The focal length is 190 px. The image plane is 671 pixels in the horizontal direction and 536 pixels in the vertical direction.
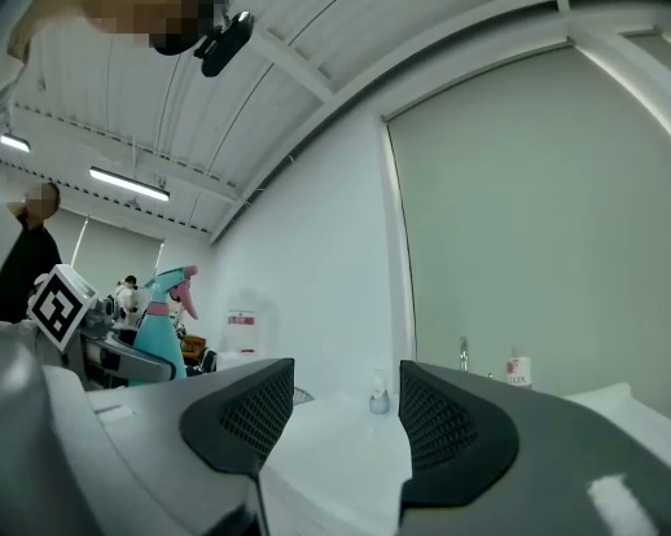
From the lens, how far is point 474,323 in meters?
0.632

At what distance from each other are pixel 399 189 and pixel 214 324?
10.692 ft

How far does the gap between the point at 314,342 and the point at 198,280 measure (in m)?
3.955

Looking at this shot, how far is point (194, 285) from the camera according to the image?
3.684 metres

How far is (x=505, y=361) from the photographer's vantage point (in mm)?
514

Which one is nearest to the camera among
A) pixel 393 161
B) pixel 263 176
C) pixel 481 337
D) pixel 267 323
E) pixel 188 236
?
pixel 481 337

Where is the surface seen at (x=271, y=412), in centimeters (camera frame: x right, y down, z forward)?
(-3.0, 6.6, 7.5)

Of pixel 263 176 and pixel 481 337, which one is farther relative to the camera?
pixel 263 176

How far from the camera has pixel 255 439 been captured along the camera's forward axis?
6.2 cm

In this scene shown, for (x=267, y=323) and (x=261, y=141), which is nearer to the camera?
(x=267, y=323)

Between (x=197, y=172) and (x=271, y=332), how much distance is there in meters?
2.386

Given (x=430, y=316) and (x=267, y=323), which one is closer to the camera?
(x=430, y=316)

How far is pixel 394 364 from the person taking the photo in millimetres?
664

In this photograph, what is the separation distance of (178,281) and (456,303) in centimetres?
85.2

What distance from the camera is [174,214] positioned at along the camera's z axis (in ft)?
10.529

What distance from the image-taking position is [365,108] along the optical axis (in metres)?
1.212

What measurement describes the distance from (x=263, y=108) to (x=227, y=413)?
2.168 m

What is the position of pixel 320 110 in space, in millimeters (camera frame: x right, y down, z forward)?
(-131, -1265, 1327)

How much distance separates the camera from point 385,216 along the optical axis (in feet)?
2.823

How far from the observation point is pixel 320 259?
113.1cm

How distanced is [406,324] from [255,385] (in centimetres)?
81.0

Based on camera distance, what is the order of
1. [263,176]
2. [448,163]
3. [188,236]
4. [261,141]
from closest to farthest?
[448,163]
[261,141]
[263,176]
[188,236]

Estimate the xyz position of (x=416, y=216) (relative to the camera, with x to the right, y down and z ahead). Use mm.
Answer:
(409, -261, 928)
